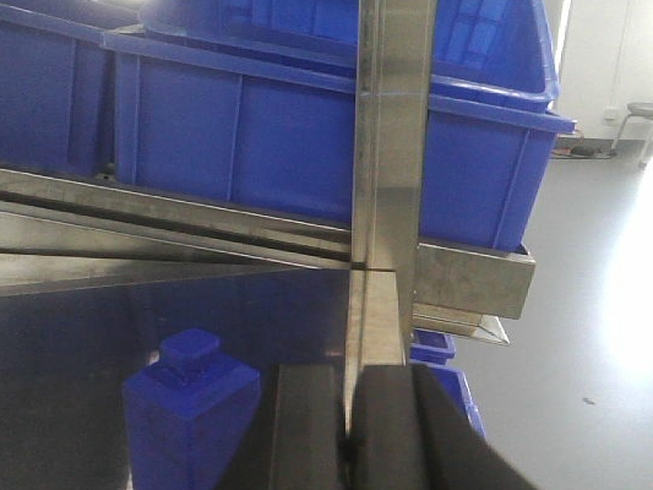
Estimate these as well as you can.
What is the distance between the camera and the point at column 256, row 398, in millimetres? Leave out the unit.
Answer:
283
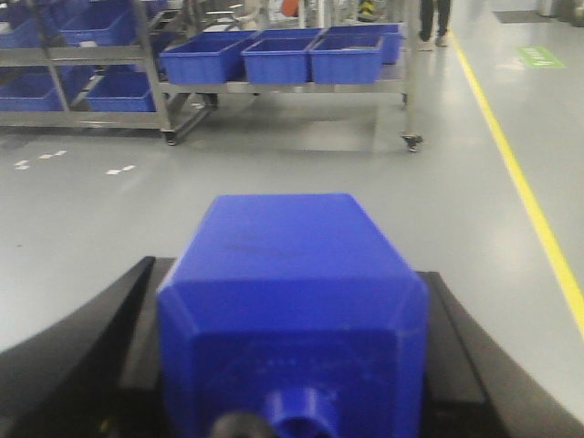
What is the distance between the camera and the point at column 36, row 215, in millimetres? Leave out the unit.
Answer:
2130
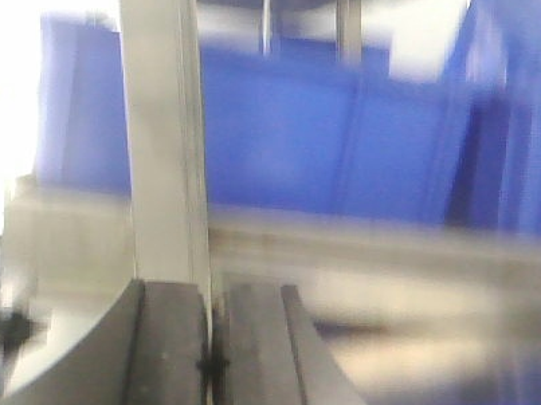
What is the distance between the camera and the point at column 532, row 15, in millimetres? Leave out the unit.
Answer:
760
